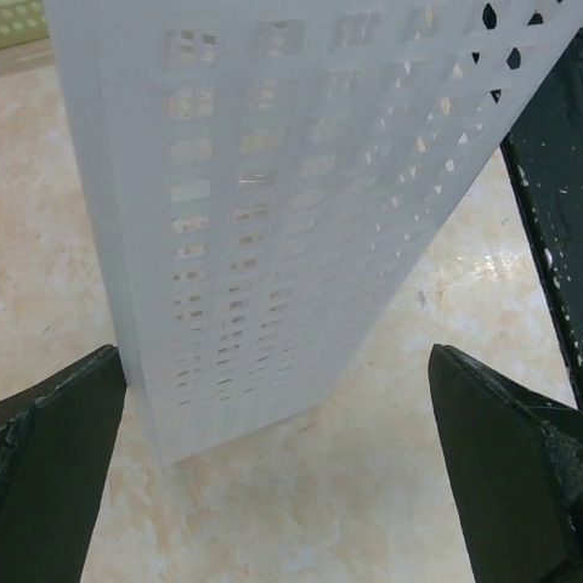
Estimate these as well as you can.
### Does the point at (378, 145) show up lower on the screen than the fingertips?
nope

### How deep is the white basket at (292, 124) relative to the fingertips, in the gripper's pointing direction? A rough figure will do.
1 cm

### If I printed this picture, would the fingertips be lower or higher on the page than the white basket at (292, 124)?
lower

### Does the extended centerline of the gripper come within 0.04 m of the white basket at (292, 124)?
nope

